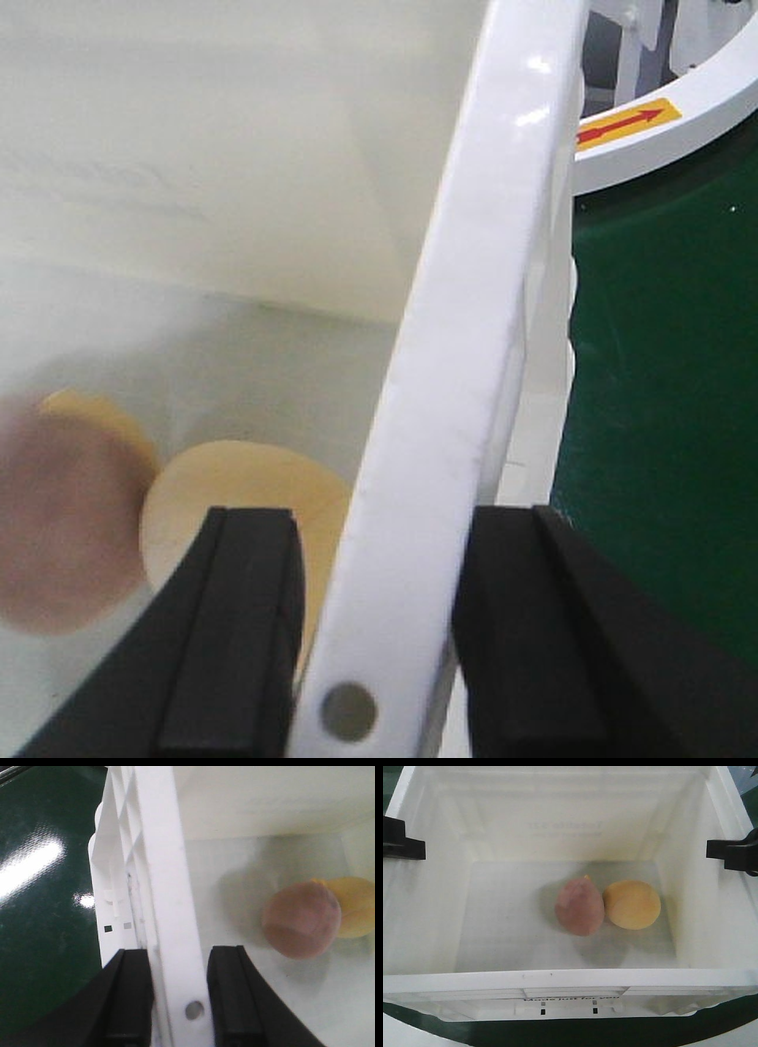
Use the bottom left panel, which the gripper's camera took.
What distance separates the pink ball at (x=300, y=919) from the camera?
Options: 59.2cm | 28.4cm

28.4cm

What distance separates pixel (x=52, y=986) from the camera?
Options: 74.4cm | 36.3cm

36.3cm

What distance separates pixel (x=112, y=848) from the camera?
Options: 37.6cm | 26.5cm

26.5cm

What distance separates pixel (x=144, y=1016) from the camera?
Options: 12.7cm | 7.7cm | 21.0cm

7.7cm

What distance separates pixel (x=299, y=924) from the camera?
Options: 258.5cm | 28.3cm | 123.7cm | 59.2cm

28.3cm

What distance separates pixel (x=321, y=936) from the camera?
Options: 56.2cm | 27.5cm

27.5cm

